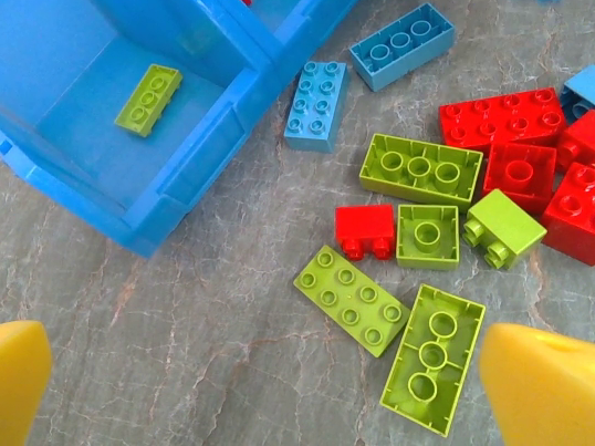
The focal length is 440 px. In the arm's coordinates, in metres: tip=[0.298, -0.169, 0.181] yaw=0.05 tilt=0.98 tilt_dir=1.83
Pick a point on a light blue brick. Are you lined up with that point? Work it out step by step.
Light blue brick: at (419, 37)
Where the gripper would land if lowered vertically: (362, 384)
Gap right in the image ≈ 0.067 m
Gap up in the image ≈ 0.211 m
Image right, in the arm's axes = (cos(yaw), sin(yaw)) = (cos(0.05), sin(0.05)) = (0.999, 0.050)
Image up, in the arm's axes = (-sin(yaw), cos(yaw)) = (-0.050, 0.999)
Move = gap right * image right + gap up * image up = 0.067 * (0.999, 0.050) + 0.211 * (-0.050, 0.999) = (0.056, 0.214) m
New position = tip + move = (0.298, -0.169) + (0.056, 0.214) = (0.354, 0.045) m
Length of the move = sqrt(0.056^2 + 0.214^2) = 0.221 m
Lined up (within 0.02 m)? 0.221 >= 0.02, so no
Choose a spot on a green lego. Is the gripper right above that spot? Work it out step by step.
Green lego: at (431, 363)
Where the gripper would land if lowered vertically: (362, 384)
Gap right in the image ≈ 0.037 m
Gap up in the image ≈ 0.007 m
Image right, in the arm's axes = (cos(yaw), sin(yaw)) = (cos(0.05), sin(0.05)) = (0.999, 0.050)
Image up, in the arm's axes = (-sin(yaw), cos(yaw)) = (-0.050, 0.999)
Move = gap right * image right + gap up * image up = 0.037 * (0.999, 0.050) + 0.007 * (-0.050, 0.999) = (0.037, 0.009) m
New position = tip + move = (0.298, -0.169) + (0.037, 0.009) = (0.335, -0.160) m
Length of the move = sqrt(0.037^2 + 0.009^2) = 0.038 m
Lined up (within 0.02 m)? 0.038 >= 0.02, so no
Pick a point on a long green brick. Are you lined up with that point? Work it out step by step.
Long green brick: at (419, 172)
Where the gripper would land if lowered vertically: (362, 384)
Gap right in the image ≈ 0.050 m
Gap up in the image ≈ 0.116 m
Image right, in the arm's axes = (cos(yaw), sin(yaw)) = (cos(0.05), sin(0.05)) = (0.999, 0.050)
Image up, in the arm's axes = (-sin(yaw), cos(yaw)) = (-0.050, 0.999)
Move = gap right * image right + gap up * image up = 0.050 * (0.999, 0.050) + 0.116 * (-0.050, 0.999) = (0.044, 0.118) m
New position = tip + move = (0.298, -0.169) + (0.044, 0.118) = (0.342, -0.051) m
Length of the move = sqrt(0.044^2 + 0.118^2) = 0.126 m
Lined up (within 0.02 m)? 0.126 >= 0.02, so no
